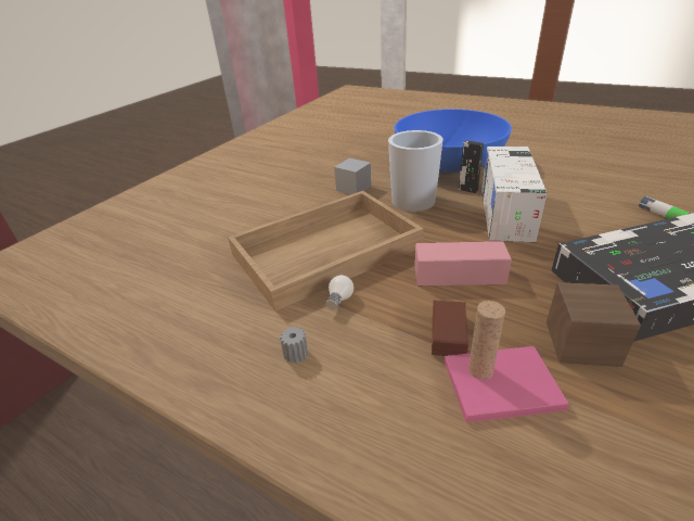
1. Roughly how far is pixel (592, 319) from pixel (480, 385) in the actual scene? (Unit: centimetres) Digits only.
9.4
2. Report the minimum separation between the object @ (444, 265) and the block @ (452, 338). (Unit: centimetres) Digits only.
4.1
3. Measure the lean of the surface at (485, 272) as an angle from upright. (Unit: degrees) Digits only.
0
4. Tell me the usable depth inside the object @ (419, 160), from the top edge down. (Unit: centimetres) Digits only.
7.7
